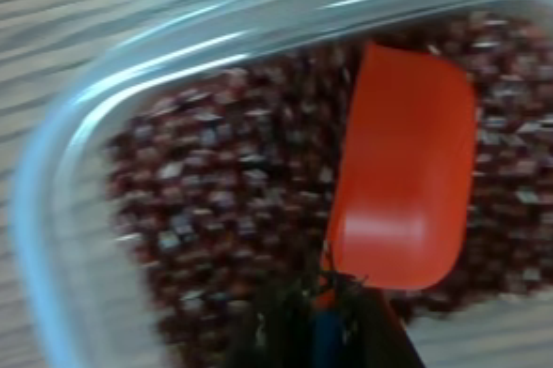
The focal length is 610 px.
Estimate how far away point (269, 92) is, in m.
0.171
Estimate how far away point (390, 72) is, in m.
0.158
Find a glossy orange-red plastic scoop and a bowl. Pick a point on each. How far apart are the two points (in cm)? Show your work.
Glossy orange-red plastic scoop: pixel (397, 218), depth ≈ 14.5 cm
Bowl: pixel (540, 361), depth ≈ 22.6 cm
Gap across the image ≈ 9.3 cm
Depth gap = 22.6 - 14.5 = 8.1 cm
Straight-line distance = √(gap across the image² + depth gap²) = √(9.3² + 8.1²) = 12.3 cm
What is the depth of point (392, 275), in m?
0.149
